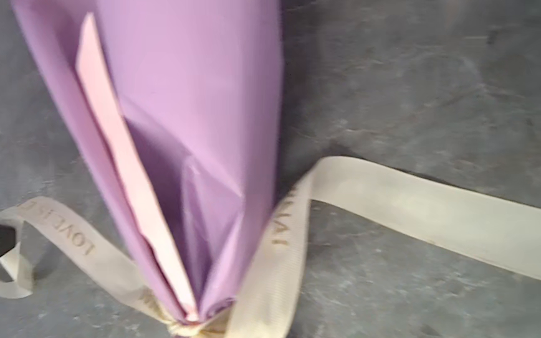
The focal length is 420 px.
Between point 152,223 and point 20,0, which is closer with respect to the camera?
point 152,223

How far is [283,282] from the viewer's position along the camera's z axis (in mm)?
185

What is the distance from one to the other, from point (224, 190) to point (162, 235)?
4.9cm

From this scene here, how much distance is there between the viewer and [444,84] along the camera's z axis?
7.83 inches

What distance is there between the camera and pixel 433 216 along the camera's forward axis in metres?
0.201

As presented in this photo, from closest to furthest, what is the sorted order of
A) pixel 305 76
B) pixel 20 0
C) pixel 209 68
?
pixel 209 68, pixel 305 76, pixel 20 0

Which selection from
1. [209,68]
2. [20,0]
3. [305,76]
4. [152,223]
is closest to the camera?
[209,68]

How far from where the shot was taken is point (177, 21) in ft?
0.594

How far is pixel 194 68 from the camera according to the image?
18.1 cm

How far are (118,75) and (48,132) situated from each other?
246mm

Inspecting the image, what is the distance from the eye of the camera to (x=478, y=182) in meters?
0.192

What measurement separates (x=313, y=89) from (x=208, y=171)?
0.262ft

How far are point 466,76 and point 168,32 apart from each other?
13.1 cm

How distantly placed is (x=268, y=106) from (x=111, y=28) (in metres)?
0.088

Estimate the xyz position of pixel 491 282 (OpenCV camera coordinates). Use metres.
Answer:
(0.089, 0.043, 0.189)

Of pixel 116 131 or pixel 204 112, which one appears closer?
pixel 204 112

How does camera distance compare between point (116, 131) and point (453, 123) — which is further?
point (116, 131)

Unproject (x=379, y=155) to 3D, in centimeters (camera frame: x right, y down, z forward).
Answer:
(5.1, -0.7, 21.5)

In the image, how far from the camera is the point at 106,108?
232mm

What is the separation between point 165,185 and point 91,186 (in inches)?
6.71

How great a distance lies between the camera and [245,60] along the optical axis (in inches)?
7.13

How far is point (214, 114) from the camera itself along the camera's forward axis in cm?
18.2

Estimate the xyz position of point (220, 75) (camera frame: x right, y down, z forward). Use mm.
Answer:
(-23, -38, 180)
